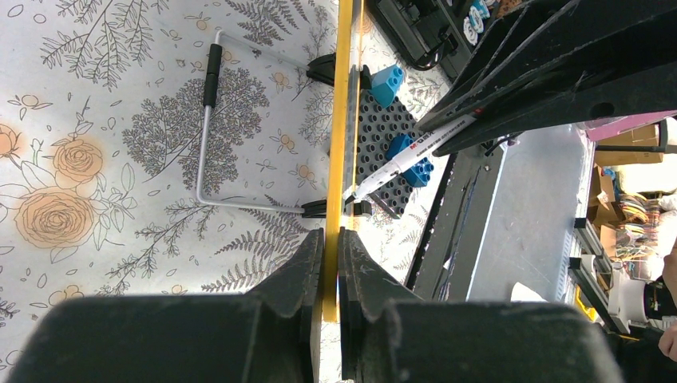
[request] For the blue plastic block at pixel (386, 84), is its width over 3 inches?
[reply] No
